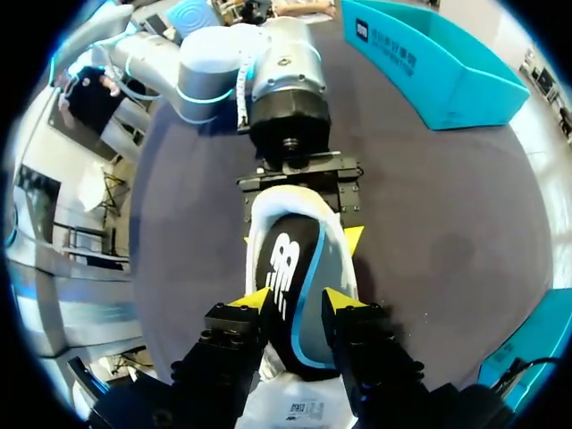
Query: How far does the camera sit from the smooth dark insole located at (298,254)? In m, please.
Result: 0.117
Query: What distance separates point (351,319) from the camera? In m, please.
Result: 0.079
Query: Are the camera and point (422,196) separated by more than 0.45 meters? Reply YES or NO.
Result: NO.
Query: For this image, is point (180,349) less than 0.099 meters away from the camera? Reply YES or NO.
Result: NO.
